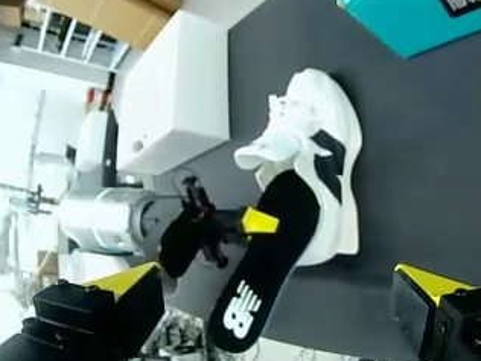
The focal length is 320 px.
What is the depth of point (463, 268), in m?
0.320
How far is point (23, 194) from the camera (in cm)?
132.6
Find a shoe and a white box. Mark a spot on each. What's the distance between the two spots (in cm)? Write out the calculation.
Shoe: at (312, 136), depth ≈ 43.7 cm
White box: at (174, 118), depth ≈ 60.0 cm
Gap across the image ≈ 25.3 cm
Depth gap = 60.0 - 43.7 = 16.3 cm
Straight-line distance = sqrt(gap across the image^2 + depth gap^2) = sqrt(25.3^2 + 16.3^2) = 30.1 cm
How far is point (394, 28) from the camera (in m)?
0.349
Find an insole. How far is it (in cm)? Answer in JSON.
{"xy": [241, 311], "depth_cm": 28.9}
